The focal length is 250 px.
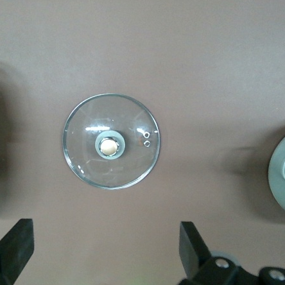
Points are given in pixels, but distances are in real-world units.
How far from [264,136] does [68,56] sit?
507 millimetres

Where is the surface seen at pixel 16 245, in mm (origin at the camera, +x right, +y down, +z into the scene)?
(-64, 53, 121)

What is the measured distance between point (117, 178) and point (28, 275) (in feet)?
1.277

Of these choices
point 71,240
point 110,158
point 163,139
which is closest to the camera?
point 110,158

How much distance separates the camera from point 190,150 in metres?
0.625

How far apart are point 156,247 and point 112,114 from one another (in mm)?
372

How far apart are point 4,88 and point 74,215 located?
1.200ft

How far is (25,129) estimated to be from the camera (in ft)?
1.965

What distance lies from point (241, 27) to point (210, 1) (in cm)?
8.9

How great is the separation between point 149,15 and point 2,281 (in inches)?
23.28

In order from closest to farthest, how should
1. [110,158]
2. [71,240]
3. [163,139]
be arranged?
1. [110,158]
2. [163,139]
3. [71,240]

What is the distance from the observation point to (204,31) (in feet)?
1.885

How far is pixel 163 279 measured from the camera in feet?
2.261

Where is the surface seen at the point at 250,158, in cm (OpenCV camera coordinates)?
(26.5, 4.0, 63.5)

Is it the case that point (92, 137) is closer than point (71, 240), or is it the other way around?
point (92, 137)

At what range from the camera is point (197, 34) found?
0.575 meters

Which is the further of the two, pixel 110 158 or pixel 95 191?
pixel 95 191

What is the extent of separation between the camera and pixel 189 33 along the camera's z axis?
1.883 ft

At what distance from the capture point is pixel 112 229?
25.87 inches

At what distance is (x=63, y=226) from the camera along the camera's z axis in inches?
25.62

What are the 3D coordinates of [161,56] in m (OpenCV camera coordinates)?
(0.043, -0.201, 0.581)

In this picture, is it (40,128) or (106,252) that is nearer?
(40,128)

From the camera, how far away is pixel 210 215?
25.92 inches
